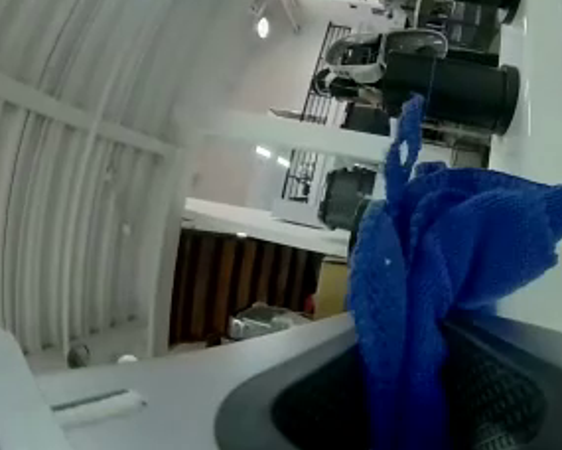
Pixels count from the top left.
Work out how far the spot at (543, 75) is from the camera's viewpoint. No need to be exact.
=> 106 mm.
Work out how far the spot at (521, 156) is from the camera's viewpoint. No need to be exact.
=> 118 mm.
Work out how far the spot at (543, 64) is from the camera's viewpoint. No need to be exact.
=> 106 mm.
Work out how far the spot at (503, 16) is from the camera's viewpoint. No need to be exact.
=> 136 mm.
Work out how far the spot at (551, 44) is from the camera's viewpoint. No need to be exact.
=> 102 mm.
Work out how far the spot at (499, 6) is from the camera's viewpoint. No need to be exact.
=> 134 mm.
